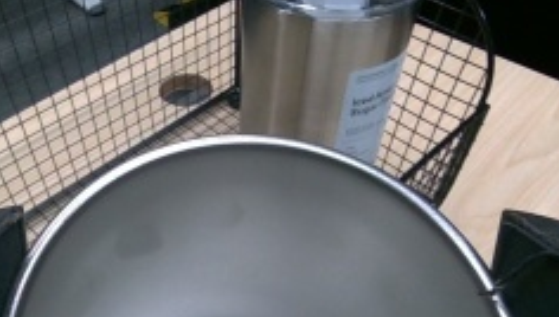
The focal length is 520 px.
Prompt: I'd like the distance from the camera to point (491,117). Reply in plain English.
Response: Close to 47.7 centimetres.

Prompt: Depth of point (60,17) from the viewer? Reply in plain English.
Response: It's roughly 176.1 centimetres from the lens.

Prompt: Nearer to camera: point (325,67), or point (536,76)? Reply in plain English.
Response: Pretty sure it's point (325,67).

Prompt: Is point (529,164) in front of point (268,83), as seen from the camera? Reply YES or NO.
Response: NO.

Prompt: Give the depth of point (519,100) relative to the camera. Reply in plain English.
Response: 49.8 centimetres from the camera.

